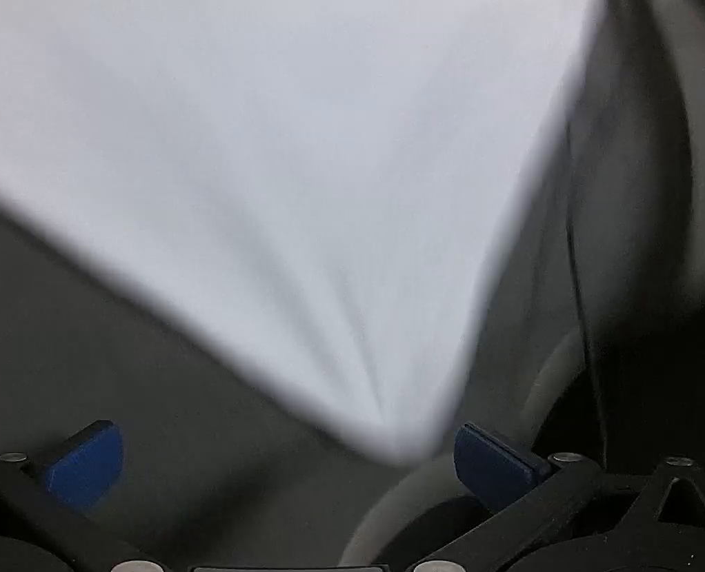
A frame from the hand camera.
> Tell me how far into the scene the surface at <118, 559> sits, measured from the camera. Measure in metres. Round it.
The surface at <118, 559> sits about 0.06 metres away.
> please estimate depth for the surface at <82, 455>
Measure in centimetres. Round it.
Looks like 10 centimetres.
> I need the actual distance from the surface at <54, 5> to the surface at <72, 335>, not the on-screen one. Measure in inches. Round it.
Roughly 6 inches.
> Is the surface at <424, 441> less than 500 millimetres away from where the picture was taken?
Yep
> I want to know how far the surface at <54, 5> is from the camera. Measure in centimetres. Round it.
17 centimetres.
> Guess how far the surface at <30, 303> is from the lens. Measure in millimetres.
The depth is 177 millimetres.
